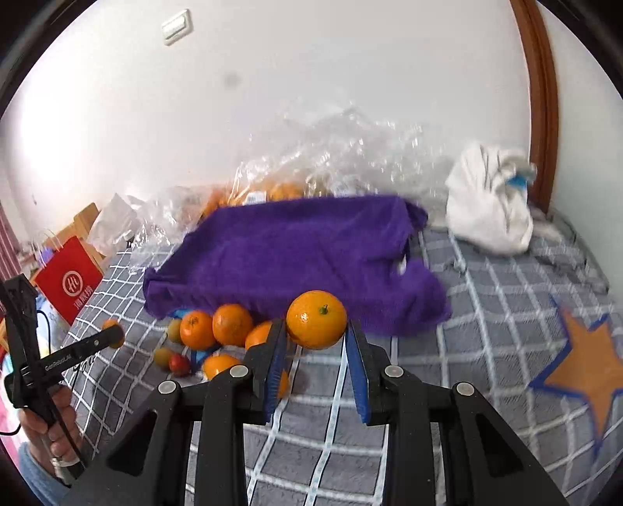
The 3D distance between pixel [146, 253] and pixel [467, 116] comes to 0.726 meters.
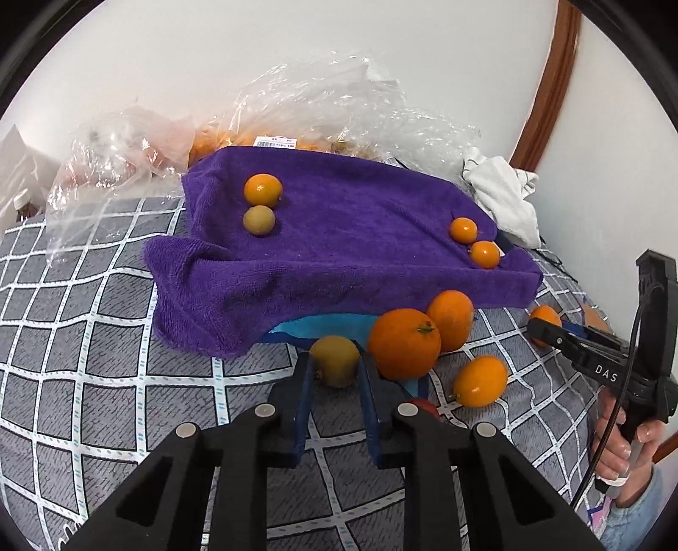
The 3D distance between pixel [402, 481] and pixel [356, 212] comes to 0.236 meters.
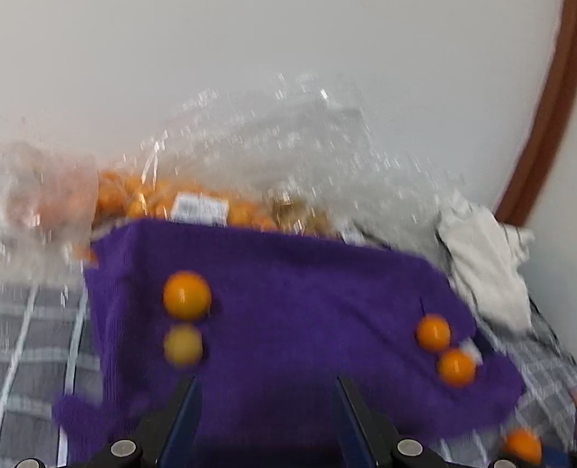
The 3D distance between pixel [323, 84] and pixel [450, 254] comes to 0.298 meters.
